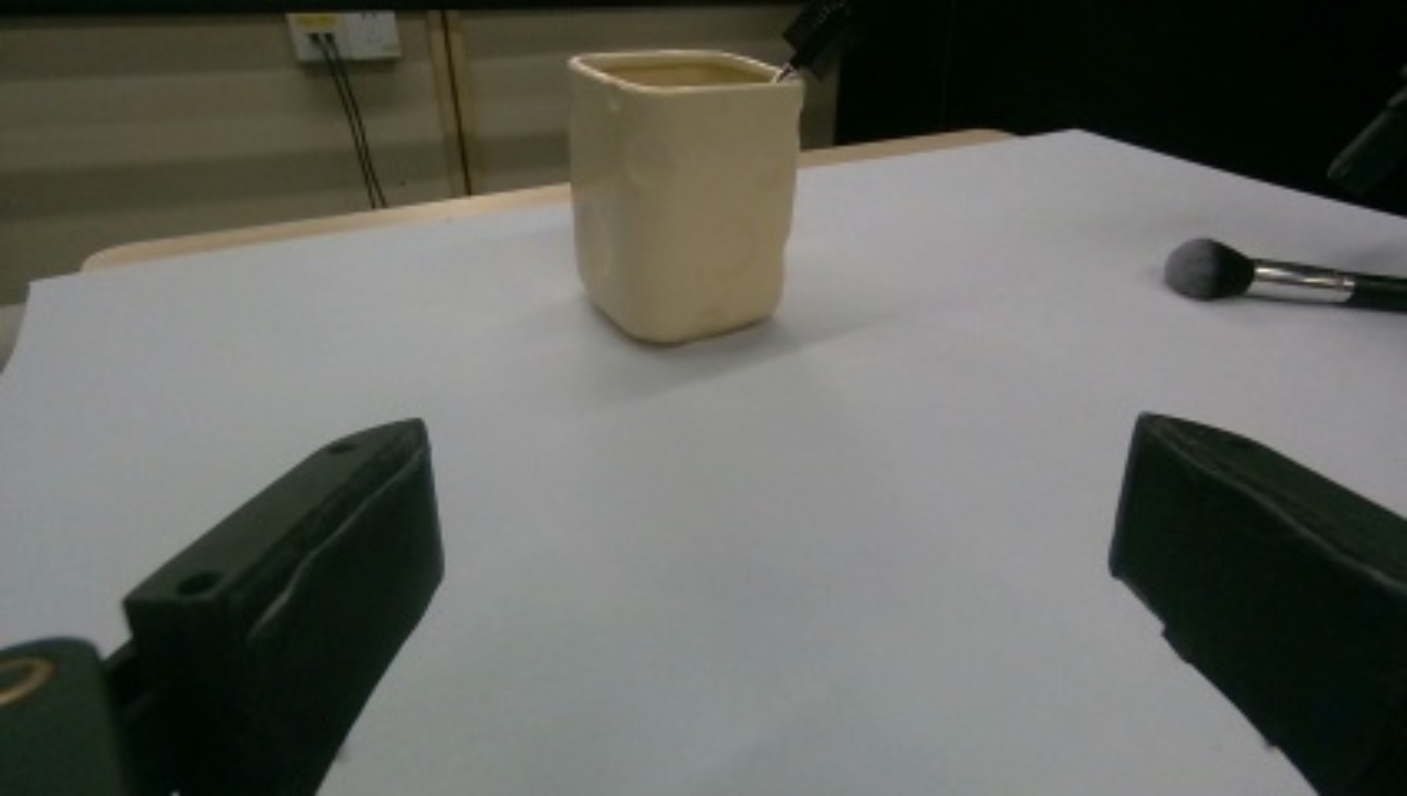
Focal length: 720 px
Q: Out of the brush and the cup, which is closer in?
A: cup
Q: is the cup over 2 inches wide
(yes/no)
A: Yes.
